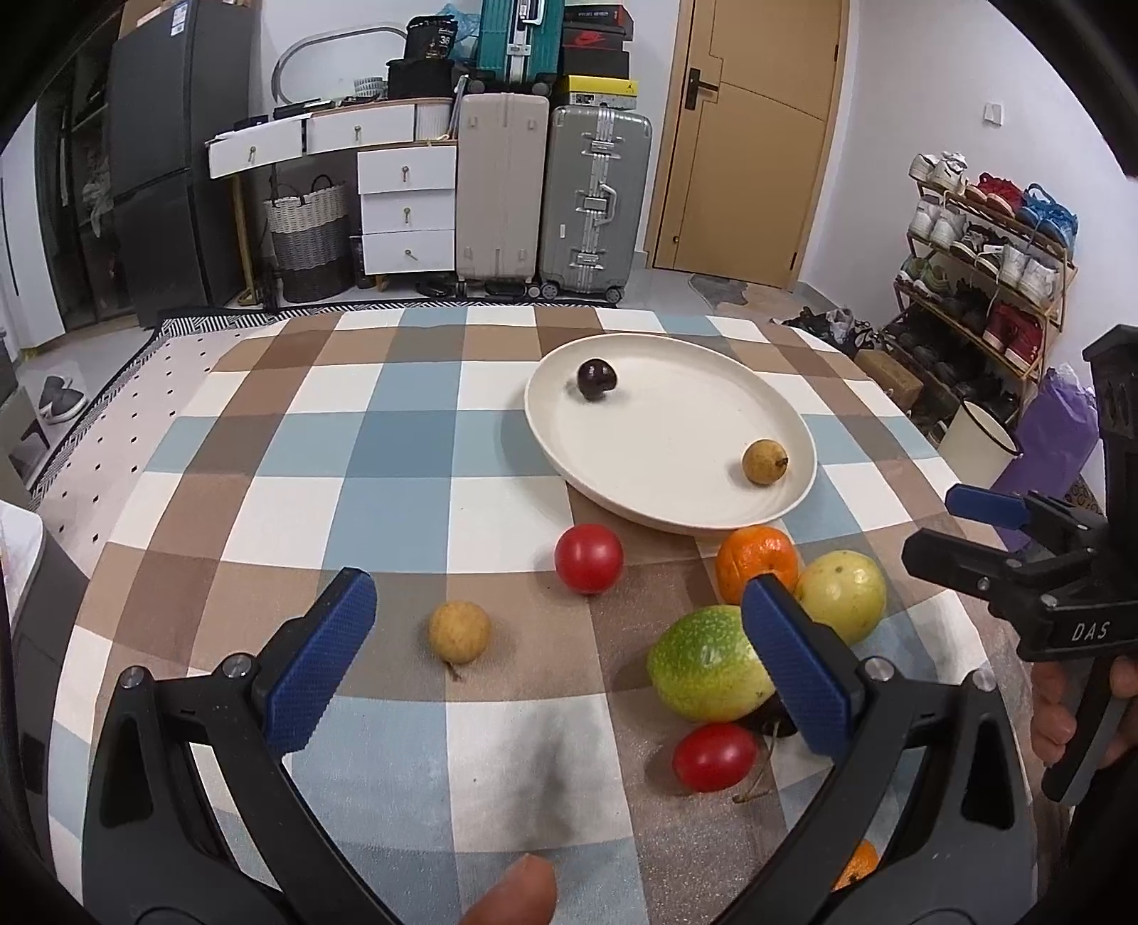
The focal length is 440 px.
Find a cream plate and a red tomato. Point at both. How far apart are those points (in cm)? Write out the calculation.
Cream plate: at (668, 498), depth ≈ 24.5 cm
Red tomato: at (589, 559), depth ≈ 18.3 cm
Offset across the image ≈ 5.3 cm
Depth offset = 24.5 - 18.3 = 6.2 cm
Straight-line distance = √(offset across the image² + depth offset²) = √(5.3² + 6.2²) = 8.2 cm
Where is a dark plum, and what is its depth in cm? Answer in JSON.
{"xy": [595, 378], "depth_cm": 30.2}
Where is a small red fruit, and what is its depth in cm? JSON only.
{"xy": [713, 756], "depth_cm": 11.7}
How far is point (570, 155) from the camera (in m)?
1.220
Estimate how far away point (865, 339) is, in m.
1.441
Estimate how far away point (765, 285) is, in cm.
213.3
